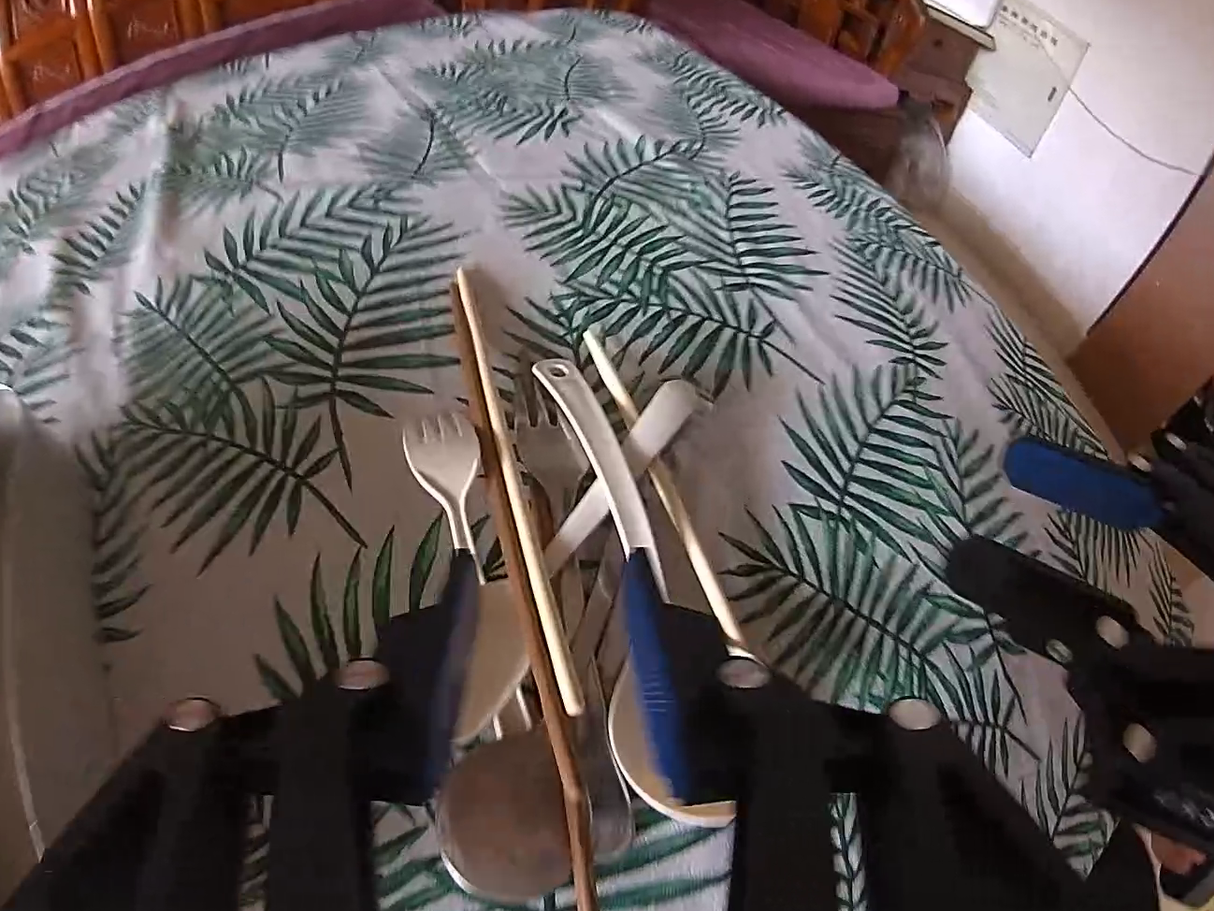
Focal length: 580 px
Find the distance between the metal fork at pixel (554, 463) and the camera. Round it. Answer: 19 cm.
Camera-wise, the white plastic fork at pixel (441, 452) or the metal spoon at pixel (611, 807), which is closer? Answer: The metal spoon.
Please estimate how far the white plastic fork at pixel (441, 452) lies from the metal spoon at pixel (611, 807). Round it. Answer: 12 cm.
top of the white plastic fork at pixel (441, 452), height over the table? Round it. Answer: 2 cm.
